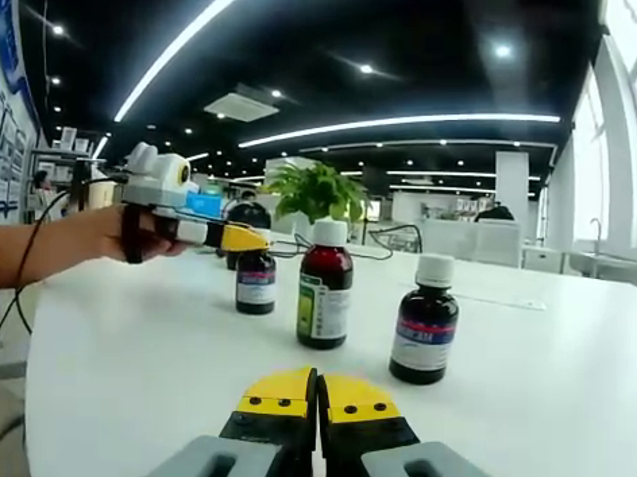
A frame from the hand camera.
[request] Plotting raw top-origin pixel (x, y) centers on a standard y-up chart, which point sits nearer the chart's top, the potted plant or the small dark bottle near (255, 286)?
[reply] the small dark bottle
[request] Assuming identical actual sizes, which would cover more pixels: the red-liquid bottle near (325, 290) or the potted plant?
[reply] the red-liquid bottle
